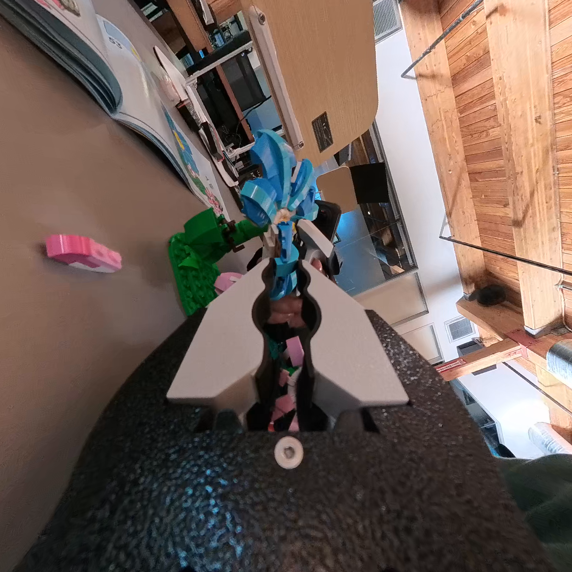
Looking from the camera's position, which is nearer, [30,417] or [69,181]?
[30,417]

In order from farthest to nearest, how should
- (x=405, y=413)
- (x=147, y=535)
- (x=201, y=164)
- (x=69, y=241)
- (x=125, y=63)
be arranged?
(x=201, y=164), (x=125, y=63), (x=69, y=241), (x=405, y=413), (x=147, y=535)

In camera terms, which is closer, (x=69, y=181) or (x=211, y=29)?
(x=69, y=181)

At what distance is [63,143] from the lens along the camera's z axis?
0.388ft

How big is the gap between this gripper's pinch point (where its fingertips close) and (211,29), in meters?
2.62

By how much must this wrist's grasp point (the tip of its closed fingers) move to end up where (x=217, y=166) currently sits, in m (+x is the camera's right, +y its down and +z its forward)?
(-0.123, -0.200, 0.280)

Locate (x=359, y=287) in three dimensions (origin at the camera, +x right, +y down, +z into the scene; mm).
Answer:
(1361, 19, 4466)

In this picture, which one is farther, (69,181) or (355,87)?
(355,87)

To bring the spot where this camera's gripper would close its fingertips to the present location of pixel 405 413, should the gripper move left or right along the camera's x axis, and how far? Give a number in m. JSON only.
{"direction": "right", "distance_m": 0.030}

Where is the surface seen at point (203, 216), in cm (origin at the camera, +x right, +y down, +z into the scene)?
(-5.7, -4.7, 16.4)

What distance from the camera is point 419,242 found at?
411.9cm

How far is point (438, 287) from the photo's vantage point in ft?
14.51

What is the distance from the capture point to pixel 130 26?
0.995ft

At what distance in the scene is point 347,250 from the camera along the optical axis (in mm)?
4214

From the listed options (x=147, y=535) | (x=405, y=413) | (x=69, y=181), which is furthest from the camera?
(x=69, y=181)

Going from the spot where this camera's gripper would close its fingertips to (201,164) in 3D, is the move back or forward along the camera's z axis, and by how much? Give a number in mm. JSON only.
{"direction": "forward", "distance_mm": 190}

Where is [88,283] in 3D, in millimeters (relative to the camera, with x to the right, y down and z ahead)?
(-81, -1, 99)

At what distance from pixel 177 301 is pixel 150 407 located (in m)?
0.10

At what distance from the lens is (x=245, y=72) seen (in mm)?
2058

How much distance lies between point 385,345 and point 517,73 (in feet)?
11.77

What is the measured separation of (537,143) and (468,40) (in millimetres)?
1512

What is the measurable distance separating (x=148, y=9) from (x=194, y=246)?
3.29 meters

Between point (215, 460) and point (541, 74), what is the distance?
3.76 metres

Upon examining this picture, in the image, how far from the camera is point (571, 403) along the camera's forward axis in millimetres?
3629

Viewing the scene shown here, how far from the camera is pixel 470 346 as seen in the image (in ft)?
15.76

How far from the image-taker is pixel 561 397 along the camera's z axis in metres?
3.66

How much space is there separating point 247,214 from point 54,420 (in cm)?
11.1
